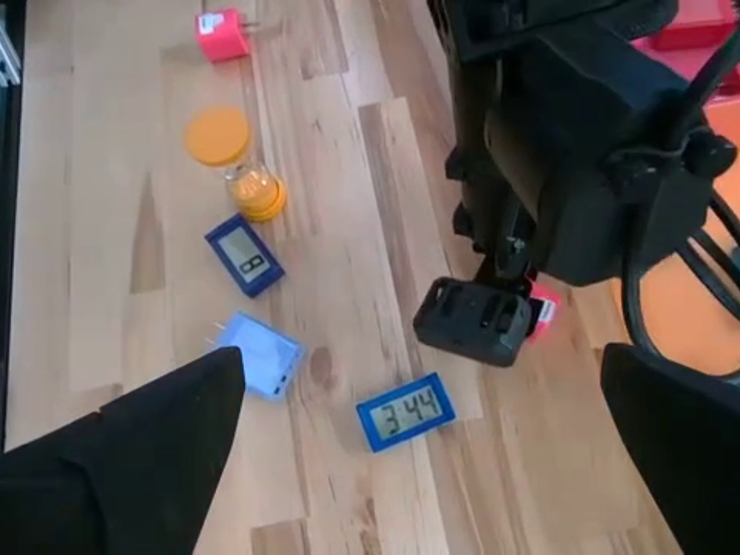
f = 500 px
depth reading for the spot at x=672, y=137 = 15 cm
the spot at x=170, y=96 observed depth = 47 cm
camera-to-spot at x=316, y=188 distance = 42 cm
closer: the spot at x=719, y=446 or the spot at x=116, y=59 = The spot at x=719, y=446
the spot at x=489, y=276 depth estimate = 28 cm
